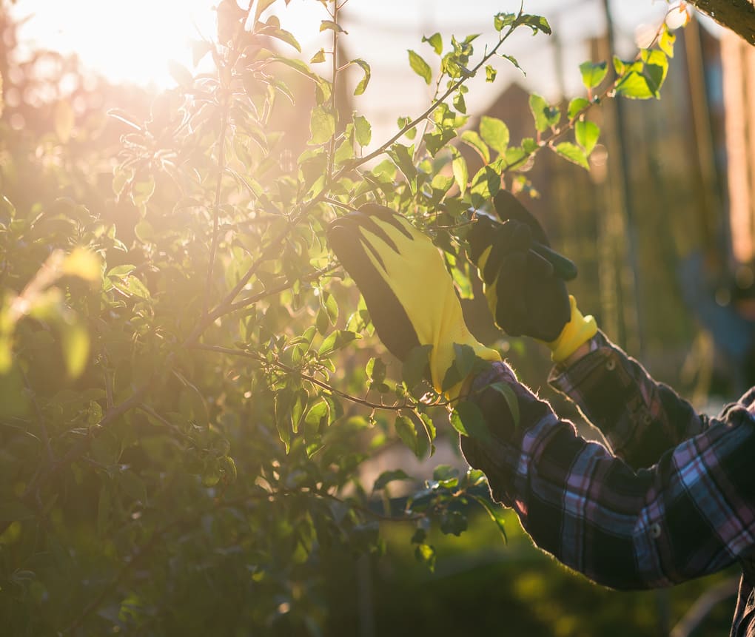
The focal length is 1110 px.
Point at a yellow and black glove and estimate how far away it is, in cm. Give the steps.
Position in the image: (405, 288)
Opposite edges: (353, 213), (463, 379)
Size in pixels = √((463 − 353)² + (379 − 213)²) = 199 px
Actual size ≈ 19.2 cm
Depth = focal length × actual size ÷ size in pixels = 1110 × 19.2 ÷ 199 = 107.1 cm
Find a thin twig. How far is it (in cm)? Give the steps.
Position in the image: (303, 375)
Opposite edges: (194, 345), (411, 410)
Size in pixels = √((411 − 194)² + (410 − 345)²) = 227 px
Actual size ≈ 21.5 cm
Depth = focal length × actual size ÷ size in pixels = 1110 × 21.5 ÷ 227 = 105.1 cm
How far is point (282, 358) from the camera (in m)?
1.053
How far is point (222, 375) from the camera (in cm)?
129.1
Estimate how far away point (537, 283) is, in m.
1.215
